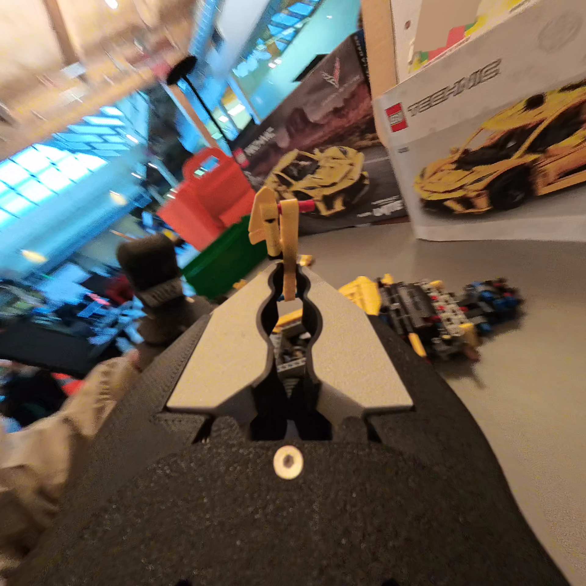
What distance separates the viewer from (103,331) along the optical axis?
3.517 meters

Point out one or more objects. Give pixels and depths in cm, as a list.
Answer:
- set boxes (475, 152): 24.1 cm
- yellow beam assembly (289, 238): 12.6 cm
- red pin (302, 206): 11.4 cm

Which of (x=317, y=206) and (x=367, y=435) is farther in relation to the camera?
(x=317, y=206)

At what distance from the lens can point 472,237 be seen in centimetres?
30.3

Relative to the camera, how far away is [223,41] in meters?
4.616

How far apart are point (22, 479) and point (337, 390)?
0.457 meters

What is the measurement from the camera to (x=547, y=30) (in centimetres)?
16.9

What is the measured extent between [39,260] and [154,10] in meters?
4.788

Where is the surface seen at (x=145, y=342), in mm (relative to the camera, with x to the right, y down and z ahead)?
(-140, 47, 234)

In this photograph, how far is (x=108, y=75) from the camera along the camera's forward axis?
399.8 cm

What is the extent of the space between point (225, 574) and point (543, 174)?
1.085 feet

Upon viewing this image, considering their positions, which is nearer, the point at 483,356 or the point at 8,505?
the point at 483,356

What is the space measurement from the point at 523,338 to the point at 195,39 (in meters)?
5.739

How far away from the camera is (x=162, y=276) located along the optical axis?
0.766ft

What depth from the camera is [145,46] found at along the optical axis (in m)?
4.121

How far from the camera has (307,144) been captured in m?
0.458

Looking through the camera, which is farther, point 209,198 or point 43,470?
point 209,198

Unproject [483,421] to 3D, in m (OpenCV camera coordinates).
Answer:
(0.134, 0.090, 0.172)
